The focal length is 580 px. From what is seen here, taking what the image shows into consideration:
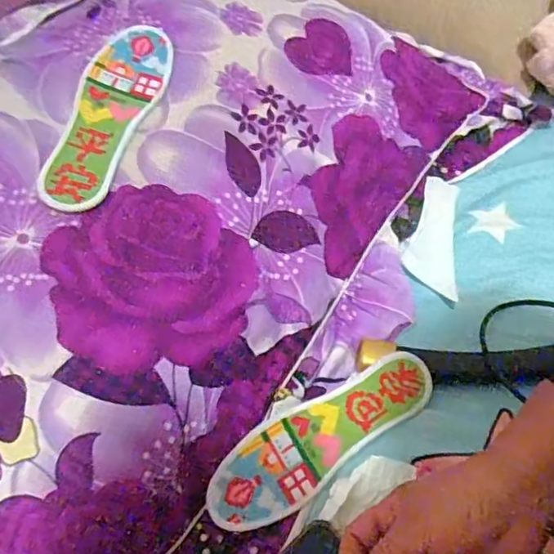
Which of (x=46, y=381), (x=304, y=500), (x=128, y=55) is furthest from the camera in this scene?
(x=128, y=55)

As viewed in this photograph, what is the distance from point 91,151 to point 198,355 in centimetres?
19.3

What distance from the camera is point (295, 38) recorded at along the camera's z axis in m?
0.594

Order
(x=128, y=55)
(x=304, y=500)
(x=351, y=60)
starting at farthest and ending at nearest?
(x=351, y=60), (x=128, y=55), (x=304, y=500)

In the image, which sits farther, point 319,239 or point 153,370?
point 319,239

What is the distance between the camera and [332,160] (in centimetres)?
55.6

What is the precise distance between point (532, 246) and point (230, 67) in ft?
1.170

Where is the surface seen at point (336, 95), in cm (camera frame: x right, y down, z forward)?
(6.0, -18.3, 57.9)

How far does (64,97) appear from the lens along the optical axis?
19.75 inches

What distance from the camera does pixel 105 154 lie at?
0.482 m

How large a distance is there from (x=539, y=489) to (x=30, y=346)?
33.8 centimetres

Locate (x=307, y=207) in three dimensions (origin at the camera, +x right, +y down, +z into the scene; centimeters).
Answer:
(2.8, -6.4, 53.1)

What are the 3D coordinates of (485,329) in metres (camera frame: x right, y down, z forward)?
(0.198, 0.050, 0.546)

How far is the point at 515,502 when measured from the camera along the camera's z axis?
1.013 feet

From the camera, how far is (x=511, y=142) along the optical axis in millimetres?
682

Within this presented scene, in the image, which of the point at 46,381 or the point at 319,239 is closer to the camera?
the point at 46,381

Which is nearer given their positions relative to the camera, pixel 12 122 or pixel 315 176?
pixel 12 122

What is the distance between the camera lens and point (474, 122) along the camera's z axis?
673 mm

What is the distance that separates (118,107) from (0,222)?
146 millimetres

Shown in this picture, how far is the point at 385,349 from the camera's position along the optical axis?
0.528 metres

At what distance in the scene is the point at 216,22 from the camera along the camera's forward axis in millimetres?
588

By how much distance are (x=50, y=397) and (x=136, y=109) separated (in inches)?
10.19
